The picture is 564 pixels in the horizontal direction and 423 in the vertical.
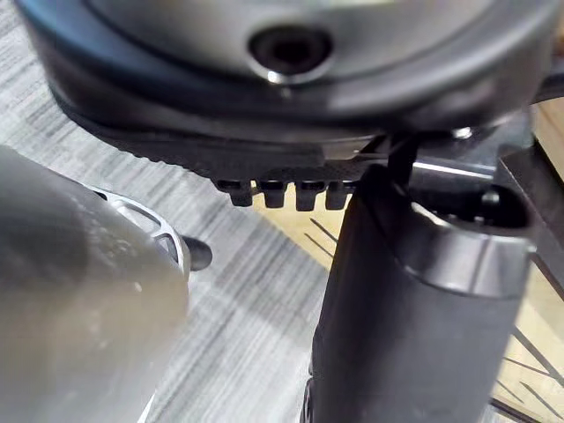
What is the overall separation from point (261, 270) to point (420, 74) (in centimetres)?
57.4

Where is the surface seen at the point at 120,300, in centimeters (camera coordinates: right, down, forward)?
(-8.5, 3.6, 12.9)

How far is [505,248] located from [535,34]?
0.108 ft

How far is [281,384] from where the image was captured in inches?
24.28

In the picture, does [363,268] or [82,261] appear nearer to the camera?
[363,268]

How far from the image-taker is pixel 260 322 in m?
0.59

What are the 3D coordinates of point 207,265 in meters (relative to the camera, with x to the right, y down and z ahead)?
(-0.179, 0.081, 0.546)

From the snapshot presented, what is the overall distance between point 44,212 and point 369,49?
5.36 inches

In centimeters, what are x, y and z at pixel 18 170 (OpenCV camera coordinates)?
(-12.1, -2.5, 11.3)

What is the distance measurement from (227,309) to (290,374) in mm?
226

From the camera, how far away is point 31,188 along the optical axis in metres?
0.11

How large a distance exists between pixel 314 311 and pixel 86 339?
1.899 feet

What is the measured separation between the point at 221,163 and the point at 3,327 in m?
0.09

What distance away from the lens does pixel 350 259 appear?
0.202ft

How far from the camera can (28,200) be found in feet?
0.35

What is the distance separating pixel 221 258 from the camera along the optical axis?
55.9 centimetres

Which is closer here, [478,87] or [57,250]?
[478,87]

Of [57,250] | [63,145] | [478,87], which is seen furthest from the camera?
[63,145]

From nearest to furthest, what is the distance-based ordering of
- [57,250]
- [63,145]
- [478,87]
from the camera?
[478,87]
[57,250]
[63,145]

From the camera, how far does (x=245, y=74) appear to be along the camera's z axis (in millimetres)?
43

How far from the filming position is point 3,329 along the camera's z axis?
7.8cm

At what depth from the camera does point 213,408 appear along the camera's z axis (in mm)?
556

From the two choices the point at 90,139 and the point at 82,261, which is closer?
the point at 82,261
